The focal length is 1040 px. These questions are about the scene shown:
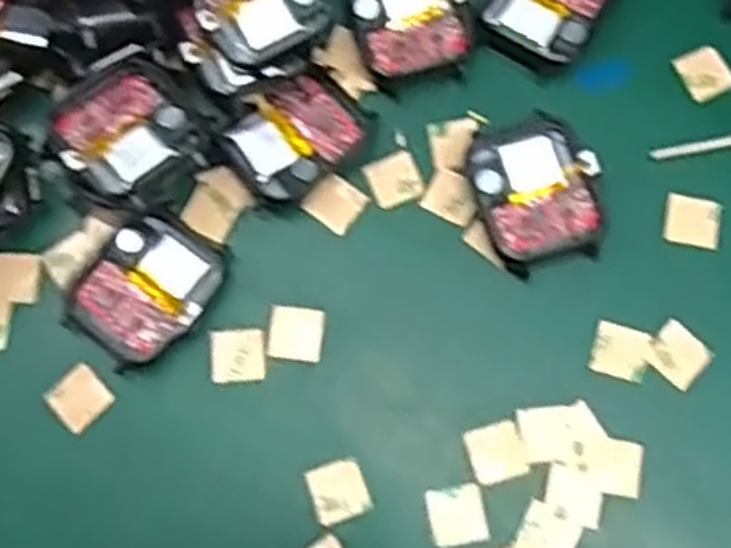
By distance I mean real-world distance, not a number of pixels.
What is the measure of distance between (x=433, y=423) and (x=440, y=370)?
1.6cm

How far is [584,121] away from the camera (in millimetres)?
330

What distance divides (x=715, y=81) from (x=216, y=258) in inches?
6.76

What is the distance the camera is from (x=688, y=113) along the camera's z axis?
1.096 ft

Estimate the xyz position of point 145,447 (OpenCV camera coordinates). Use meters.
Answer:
(-0.065, 0.051, 0.314)

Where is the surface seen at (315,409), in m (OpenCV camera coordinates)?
(-0.015, 0.040, 0.315)

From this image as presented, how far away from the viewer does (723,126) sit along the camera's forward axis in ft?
1.091

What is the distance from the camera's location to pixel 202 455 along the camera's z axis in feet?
1.028

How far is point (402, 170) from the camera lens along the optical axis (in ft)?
1.086

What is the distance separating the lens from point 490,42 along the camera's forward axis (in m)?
0.334

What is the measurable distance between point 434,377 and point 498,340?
0.022 metres

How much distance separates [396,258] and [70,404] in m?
0.108

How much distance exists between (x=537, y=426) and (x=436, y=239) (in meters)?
0.064

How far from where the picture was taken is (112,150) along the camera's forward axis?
30.5 cm

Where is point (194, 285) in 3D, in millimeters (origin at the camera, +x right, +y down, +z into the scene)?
(-52, 3, 318)

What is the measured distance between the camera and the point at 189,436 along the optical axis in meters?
0.315

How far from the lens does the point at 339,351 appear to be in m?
0.319

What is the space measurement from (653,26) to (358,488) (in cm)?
17.7
